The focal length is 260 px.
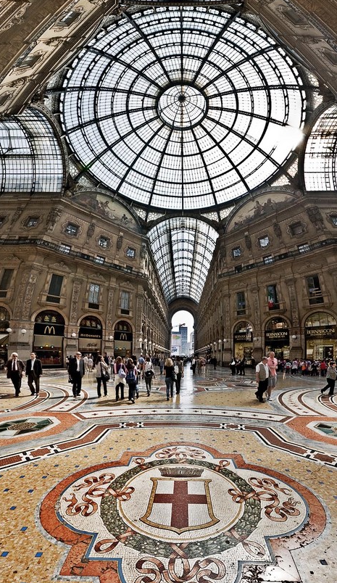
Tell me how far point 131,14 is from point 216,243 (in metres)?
23.7

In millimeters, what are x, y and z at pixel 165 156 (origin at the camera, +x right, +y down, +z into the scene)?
(-183, -16716, 34364)

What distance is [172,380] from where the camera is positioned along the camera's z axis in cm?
988

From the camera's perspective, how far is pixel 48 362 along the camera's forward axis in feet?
85.3

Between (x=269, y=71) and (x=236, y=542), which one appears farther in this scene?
(x=269, y=71)

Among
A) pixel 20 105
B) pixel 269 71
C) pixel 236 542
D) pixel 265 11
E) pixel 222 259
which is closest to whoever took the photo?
pixel 236 542

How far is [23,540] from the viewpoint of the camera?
2358 mm

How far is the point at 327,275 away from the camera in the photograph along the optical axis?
2445 cm

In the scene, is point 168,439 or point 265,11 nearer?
point 168,439

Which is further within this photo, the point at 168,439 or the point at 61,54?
the point at 61,54

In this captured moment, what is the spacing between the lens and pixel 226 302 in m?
32.1

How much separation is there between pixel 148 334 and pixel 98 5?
33754mm

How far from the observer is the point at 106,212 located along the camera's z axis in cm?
3378

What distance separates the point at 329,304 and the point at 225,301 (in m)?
11.7

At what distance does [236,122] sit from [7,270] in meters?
29.2

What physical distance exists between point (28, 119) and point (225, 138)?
67.7 feet

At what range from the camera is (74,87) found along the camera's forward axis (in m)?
25.7

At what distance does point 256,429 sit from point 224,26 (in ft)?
95.3

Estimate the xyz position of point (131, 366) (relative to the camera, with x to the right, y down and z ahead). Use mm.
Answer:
(-1264, 2691, 9027)

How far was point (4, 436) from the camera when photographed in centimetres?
534

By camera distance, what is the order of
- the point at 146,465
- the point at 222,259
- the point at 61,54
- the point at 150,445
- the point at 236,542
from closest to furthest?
the point at 236,542 → the point at 146,465 → the point at 150,445 → the point at 61,54 → the point at 222,259

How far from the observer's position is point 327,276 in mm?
24448

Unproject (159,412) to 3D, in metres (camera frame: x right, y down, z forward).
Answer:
(-0.23, 3.62, 7.41)
